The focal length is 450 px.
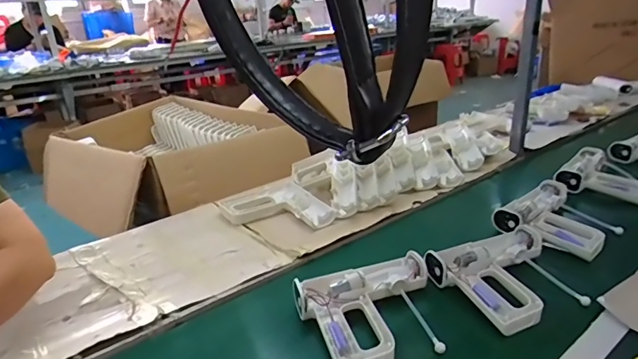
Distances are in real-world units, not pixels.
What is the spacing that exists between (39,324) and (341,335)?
1.527ft

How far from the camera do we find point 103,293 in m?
0.76

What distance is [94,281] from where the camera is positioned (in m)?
0.79

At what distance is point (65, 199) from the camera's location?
50.49 inches

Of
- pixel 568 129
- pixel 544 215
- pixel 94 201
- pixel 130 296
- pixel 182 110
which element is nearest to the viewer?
pixel 130 296

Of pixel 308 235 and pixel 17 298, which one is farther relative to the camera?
pixel 308 235

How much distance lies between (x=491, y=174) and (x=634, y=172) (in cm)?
31.5

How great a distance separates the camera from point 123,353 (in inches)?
25.45

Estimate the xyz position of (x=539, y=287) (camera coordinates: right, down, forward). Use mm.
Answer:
(339, 166, 695)

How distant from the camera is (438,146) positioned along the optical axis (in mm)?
1264

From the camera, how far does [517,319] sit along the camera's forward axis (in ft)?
2.00

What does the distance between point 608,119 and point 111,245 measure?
1.46 metres

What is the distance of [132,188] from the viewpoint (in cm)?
103.4

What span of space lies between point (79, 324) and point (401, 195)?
2.242 ft

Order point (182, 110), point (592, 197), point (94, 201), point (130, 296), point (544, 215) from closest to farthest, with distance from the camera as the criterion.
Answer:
1. point (130, 296)
2. point (544, 215)
3. point (592, 197)
4. point (94, 201)
5. point (182, 110)

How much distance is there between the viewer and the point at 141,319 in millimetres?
671

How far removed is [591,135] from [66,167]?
5.211 ft

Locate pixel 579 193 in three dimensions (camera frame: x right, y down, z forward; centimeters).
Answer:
(57.2, 3.2, 99.2)

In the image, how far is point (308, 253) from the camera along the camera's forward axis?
0.82 m

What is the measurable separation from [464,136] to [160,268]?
2.936 ft

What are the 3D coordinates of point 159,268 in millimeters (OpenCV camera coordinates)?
(-288, 161, 819)

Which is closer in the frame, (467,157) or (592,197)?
(592,197)

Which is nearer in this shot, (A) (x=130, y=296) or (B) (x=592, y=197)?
(A) (x=130, y=296)
